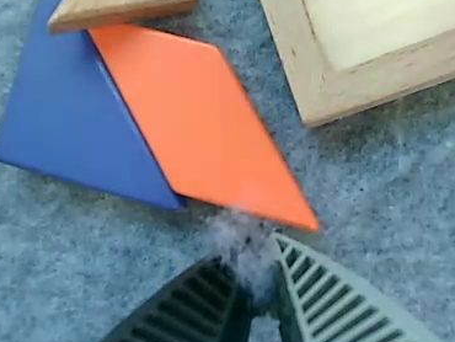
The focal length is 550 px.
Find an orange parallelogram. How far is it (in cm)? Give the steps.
Pixel: (207, 137)
Edge pixels: (156, 157), (250, 103)
Apparent span = sqrt((250 - 156)^2 + (157 - 103)^2) = 108 px
Real span ≈ 2.5 cm
Distance = focal length * real span / apparent span = 550 * 2.5 / 108 = 12.7 cm
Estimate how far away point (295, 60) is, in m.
0.13
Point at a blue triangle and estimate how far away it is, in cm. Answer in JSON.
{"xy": [68, 129], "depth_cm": 12.9}
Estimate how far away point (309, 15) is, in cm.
13.2
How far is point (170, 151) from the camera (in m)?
0.13
